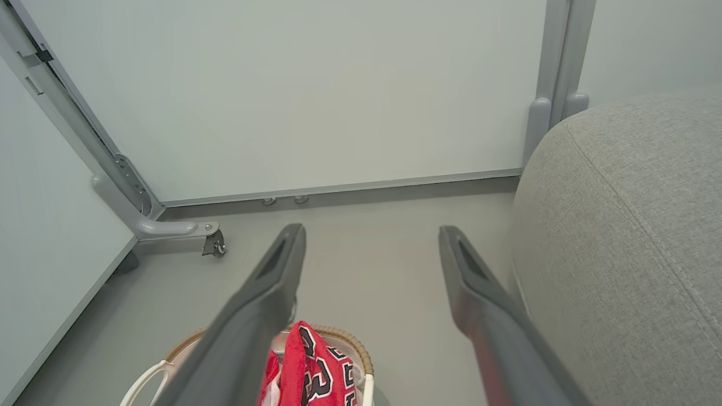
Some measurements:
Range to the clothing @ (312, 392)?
38.3 cm
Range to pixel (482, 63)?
60.2 cm
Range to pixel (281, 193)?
84.1 cm
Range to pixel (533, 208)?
39.5 cm
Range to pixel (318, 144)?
74.1 cm
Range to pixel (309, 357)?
40.9 cm
